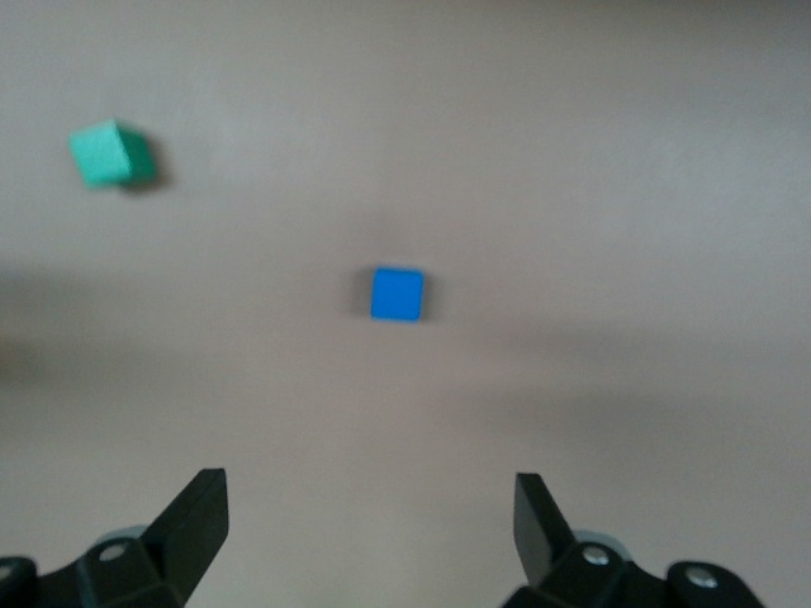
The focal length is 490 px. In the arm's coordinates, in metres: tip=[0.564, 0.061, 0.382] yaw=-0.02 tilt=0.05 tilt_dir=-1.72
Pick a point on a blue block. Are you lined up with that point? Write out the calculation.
Blue block: at (397, 293)
Where the gripper would land: (397, 309)
Offset right in the picture ≈ 0.001 m
Offset up in the picture ≈ 0.017 m
Picture right, in the arm's axes = (cos(yaw), sin(yaw)) = (cos(-0.02), sin(-0.02)) = (1.000, -0.020)
Picture up, in the arm's axes = (-sin(yaw), cos(yaw)) = (0.020, 1.000)
Move = offset right × picture right + offset up × picture up = 0.001 × (1.000, -0.020) + 0.017 × (0.020, 1.000) = (0.001, 0.017) m
Target = tip + move = (0.564, 0.061) + (0.001, 0.017) = (0.565, 0.078) m
Distance to move = √(0.001² + 0.017²) = 0.017 m
Lined up (within 0.02 m)? 0.017 < 0.02, so yes
